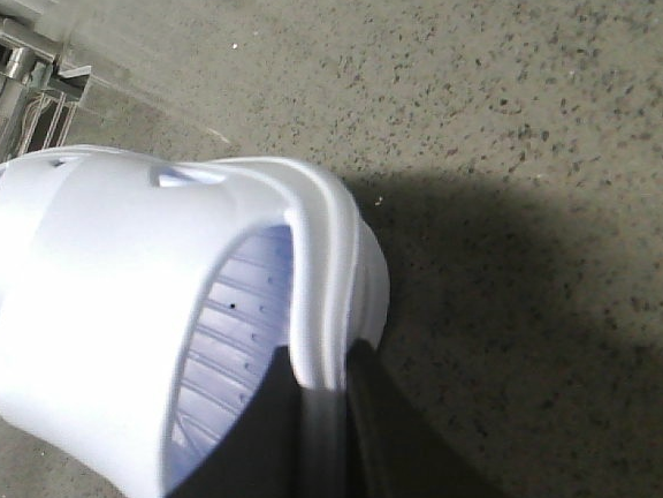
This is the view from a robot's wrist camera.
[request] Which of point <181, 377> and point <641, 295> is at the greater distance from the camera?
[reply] It's point <641, 295>.
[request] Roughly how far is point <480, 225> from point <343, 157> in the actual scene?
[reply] Roughly 9.0 centimetres.
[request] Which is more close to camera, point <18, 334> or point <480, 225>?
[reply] The closer one is point <18, 334>.
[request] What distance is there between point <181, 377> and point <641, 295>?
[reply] Around 11.7 centimetres.
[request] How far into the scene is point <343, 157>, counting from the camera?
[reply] I'd estimate 26.3 centimetres.
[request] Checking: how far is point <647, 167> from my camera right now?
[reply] It's about 15.8 centimetres away.
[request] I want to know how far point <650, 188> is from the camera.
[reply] Around 15.5 centimetres.
